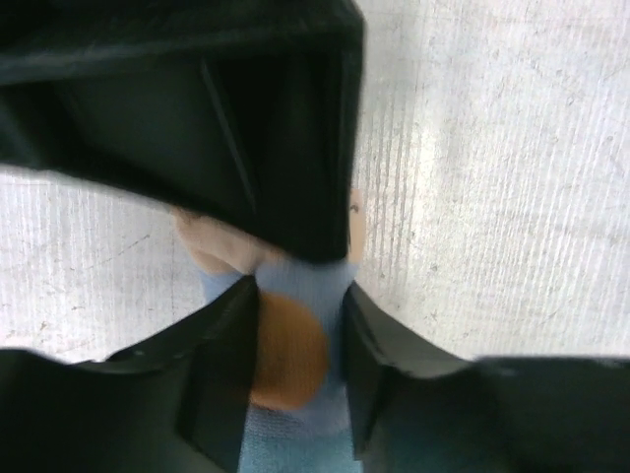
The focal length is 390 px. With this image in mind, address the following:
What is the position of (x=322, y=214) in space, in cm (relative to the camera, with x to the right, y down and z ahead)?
(0.3, -0.7, 10.5)

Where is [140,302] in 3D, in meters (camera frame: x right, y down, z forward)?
(-0.078, 0.028, 0.174)

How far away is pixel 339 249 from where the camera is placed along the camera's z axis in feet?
0.383

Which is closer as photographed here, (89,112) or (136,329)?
(89,112)

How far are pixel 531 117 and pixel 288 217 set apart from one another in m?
0.129

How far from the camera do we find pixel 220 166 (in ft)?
0.296

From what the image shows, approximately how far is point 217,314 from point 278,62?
6.4 centimetres

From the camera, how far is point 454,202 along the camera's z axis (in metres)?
0.174

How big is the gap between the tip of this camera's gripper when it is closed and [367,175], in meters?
0.057

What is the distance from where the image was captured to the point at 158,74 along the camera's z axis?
0.238 feet

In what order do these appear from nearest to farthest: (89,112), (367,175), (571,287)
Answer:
1. (89,112)
2. (367,175)
3. (571,287)

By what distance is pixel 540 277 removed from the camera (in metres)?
0.187

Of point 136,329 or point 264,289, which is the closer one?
point 264,289

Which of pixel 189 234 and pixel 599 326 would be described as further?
pixel 599 326

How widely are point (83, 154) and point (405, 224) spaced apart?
131 mm

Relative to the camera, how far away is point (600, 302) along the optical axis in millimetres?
193

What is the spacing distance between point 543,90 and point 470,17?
1.78 inches

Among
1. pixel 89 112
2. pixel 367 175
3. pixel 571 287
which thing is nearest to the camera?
pixel 89 112

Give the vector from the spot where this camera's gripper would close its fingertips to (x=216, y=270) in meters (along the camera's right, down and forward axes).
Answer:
(-0.033, -0.006, 0.001)

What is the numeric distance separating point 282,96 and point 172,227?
0.106 meters

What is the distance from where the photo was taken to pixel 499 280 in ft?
0.609

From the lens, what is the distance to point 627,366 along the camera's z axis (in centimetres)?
3.4

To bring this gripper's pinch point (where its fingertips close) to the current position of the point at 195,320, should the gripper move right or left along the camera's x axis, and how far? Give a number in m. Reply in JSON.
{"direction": "left", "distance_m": 0.025}

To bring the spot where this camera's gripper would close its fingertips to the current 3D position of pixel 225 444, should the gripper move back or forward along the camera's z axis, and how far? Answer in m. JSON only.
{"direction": "back", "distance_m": 0.054}

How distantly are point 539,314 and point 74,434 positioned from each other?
206 millimetres

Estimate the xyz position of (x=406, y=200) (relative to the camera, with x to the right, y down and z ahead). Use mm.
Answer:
(41, -18, 172)

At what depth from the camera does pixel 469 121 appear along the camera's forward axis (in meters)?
0.166
